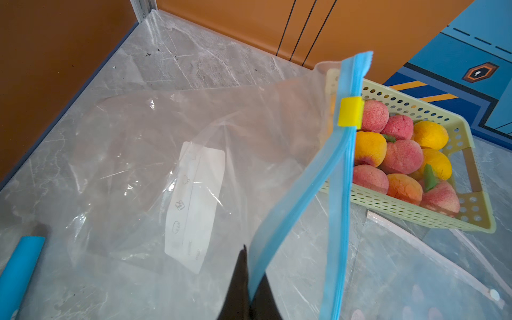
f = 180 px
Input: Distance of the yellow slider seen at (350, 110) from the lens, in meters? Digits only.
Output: 0.088
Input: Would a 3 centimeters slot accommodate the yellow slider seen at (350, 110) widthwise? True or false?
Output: true
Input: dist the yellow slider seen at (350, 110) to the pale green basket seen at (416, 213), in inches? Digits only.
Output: 12.8
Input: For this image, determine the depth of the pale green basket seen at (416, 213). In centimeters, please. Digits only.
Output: 29.5
